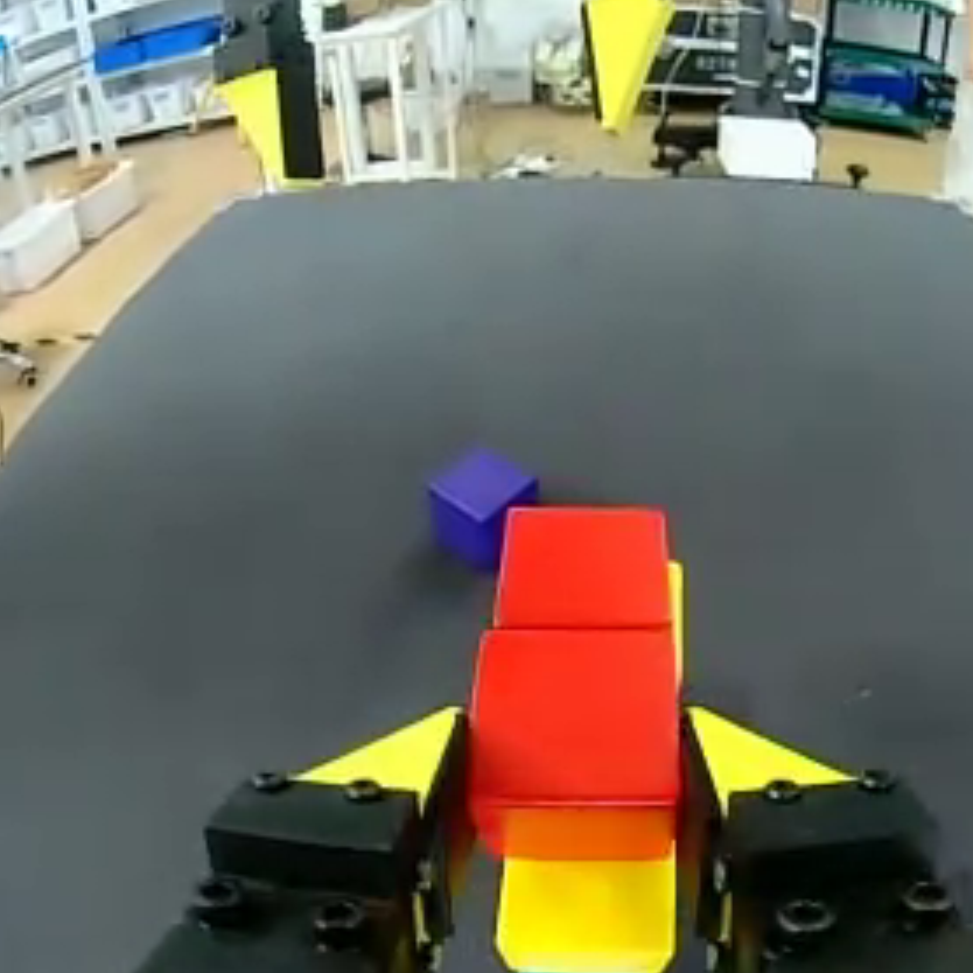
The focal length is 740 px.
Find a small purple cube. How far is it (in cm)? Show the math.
Location: (474, 495)
Edges: (451, 550), (500, 461)
Span in pixels = √((500 - 451)² + (550 - 461)²) = 102 px
Real span ≈ 3.9 cm
Distance from the camera = focal length · real span / span in pixels = 740 · 3.9 / 102 = 28.3 cm
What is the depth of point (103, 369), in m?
0.40
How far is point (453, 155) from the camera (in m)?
2.71
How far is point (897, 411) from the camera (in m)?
0.36
